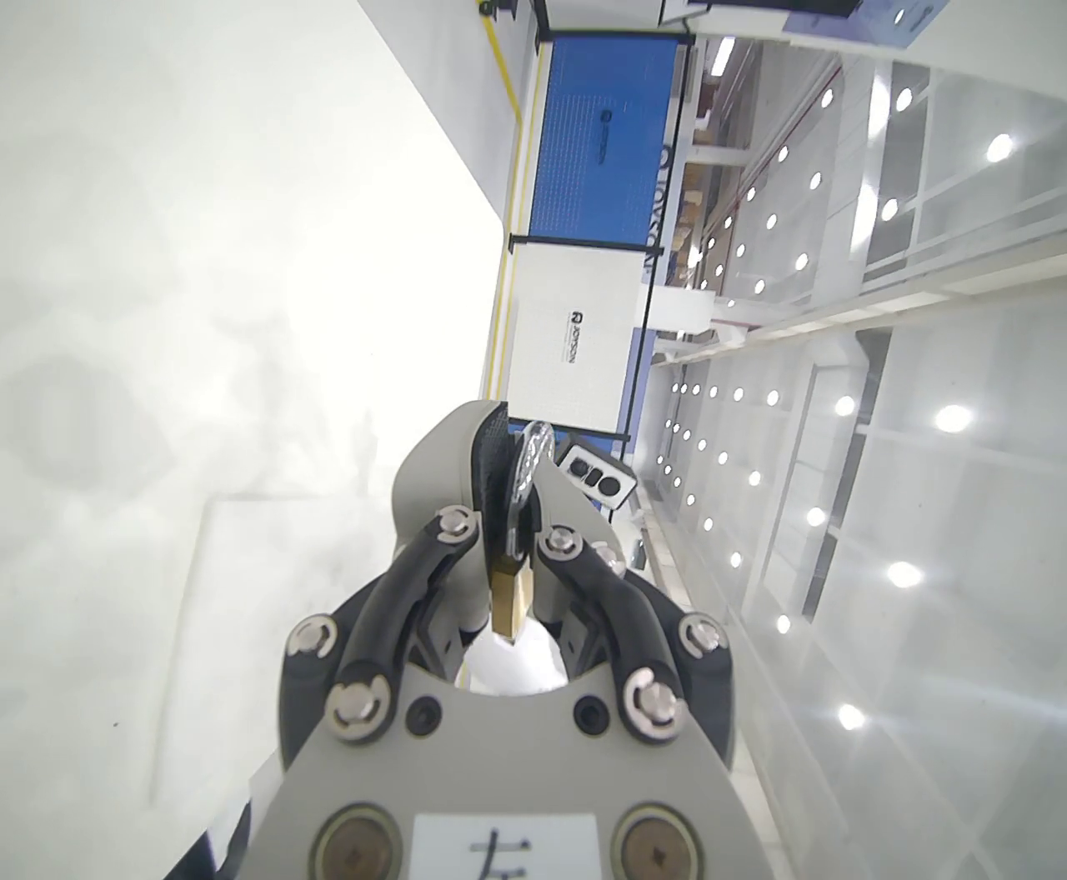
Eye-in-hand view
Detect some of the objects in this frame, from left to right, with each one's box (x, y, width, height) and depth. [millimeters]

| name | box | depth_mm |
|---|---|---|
| white partition panel | [507, 244, 137, 188] | 3197 |
| blue partition panel | [529, 36, 149, 209] | 2881 |
| ceiling light | [838, 703, 28, 28] | 3239 |
| ceiling light | [887, 562, 36, 27] | 3032 |

